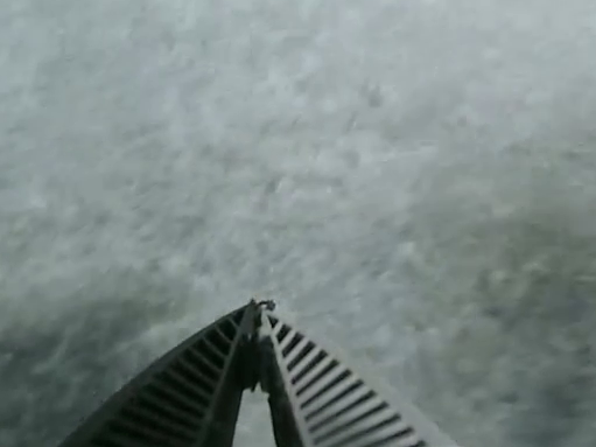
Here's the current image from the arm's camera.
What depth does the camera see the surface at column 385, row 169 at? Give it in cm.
21.4 cm.
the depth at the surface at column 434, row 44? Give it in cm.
25.8 cm.
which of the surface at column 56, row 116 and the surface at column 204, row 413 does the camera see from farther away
The surface at column 56, row 116.
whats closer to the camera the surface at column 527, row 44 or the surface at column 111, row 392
The surface at column 111, row 392.
